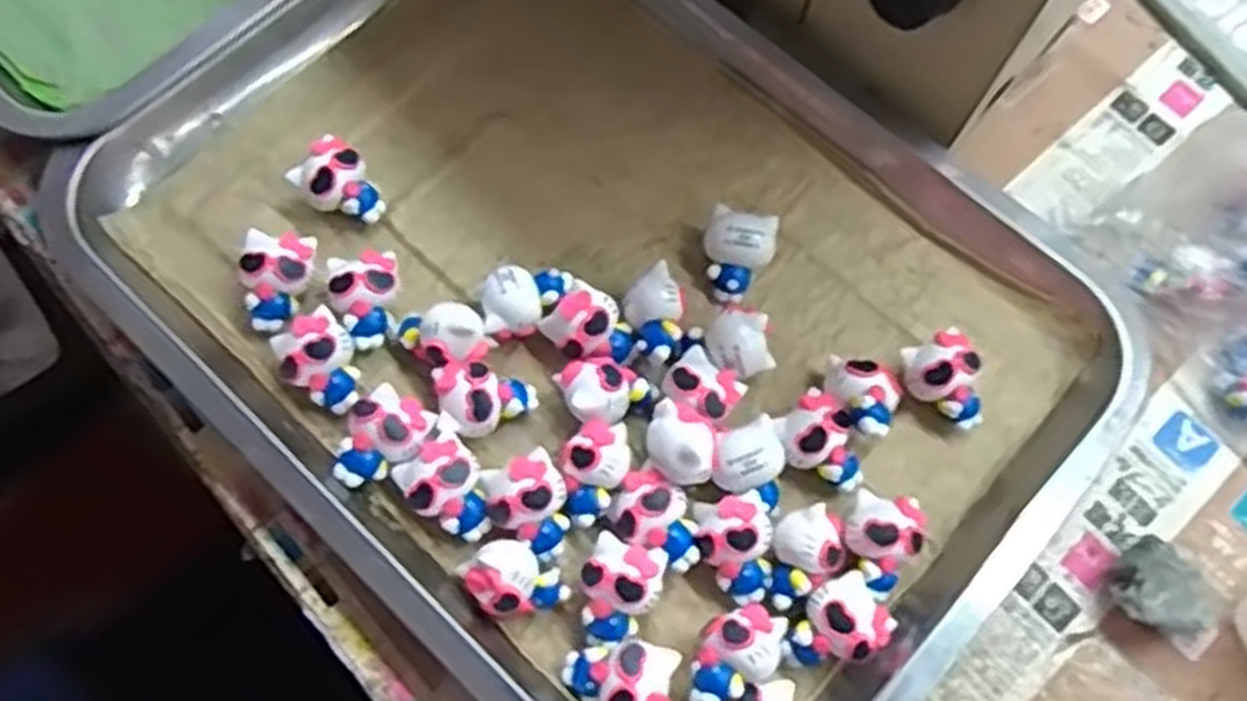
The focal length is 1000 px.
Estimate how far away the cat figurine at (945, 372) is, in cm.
35.4
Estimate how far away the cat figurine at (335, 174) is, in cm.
37.3
